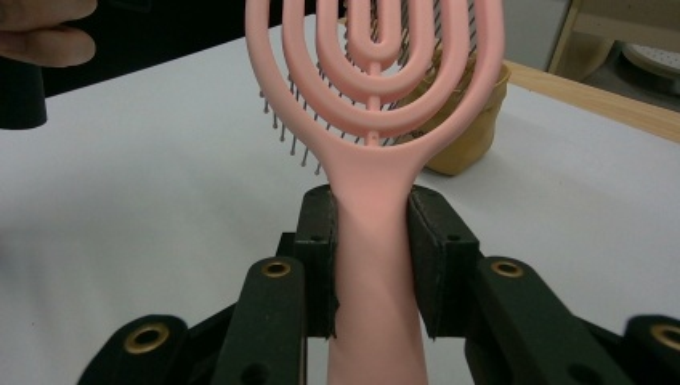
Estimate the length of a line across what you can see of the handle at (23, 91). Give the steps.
Actual size ≈ 3.4 cm
Edge pixels: (23, 63), (23, 129)
Apparent size = 129 - 63 = 66 px
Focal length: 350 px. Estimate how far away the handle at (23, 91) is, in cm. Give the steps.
Depth = focal length * actual size / apparent size = 350 * 3.4 / 66 = 18.0 cm
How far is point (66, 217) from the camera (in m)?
0.28
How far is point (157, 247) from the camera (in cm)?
25.4
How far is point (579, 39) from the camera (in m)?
1.30
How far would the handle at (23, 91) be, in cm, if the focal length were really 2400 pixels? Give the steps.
Depth = focal length * actual size / apparent size = 2400 * 3.4 / 66 = 123.6 cm
